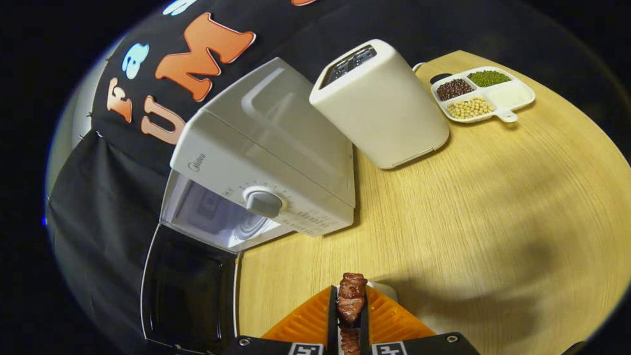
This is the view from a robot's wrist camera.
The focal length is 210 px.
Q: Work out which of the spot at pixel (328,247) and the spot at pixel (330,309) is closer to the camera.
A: The spot at pixel (330,309).
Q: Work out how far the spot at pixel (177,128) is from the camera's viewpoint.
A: 76.1 centimeters.
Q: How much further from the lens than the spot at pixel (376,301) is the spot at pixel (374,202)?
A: 19.2 centimeters.
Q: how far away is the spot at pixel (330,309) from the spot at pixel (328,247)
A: 21.1 centimeters.
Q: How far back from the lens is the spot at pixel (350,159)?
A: 33.5 centimeters.
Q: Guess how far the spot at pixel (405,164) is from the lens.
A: 28.9 centimeters.
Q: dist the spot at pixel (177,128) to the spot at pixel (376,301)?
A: 100.0 centimeters.
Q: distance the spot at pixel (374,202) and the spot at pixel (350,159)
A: 9.1 centimeters.
